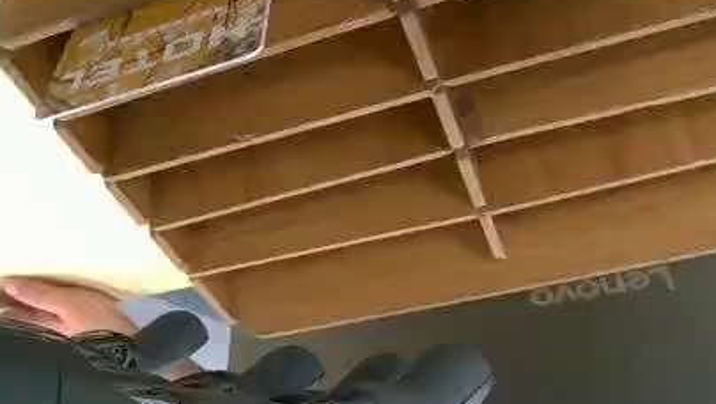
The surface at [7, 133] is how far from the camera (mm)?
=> 376 millimetres or so.
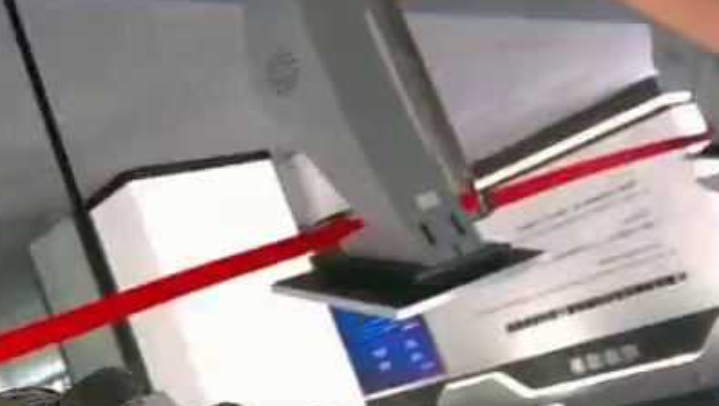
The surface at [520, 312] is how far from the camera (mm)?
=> 6295 millimetres or so.
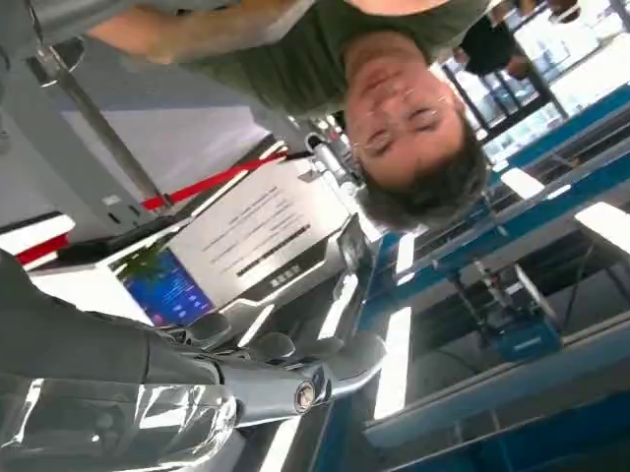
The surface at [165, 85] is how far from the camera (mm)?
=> 2962 millimetres or so.
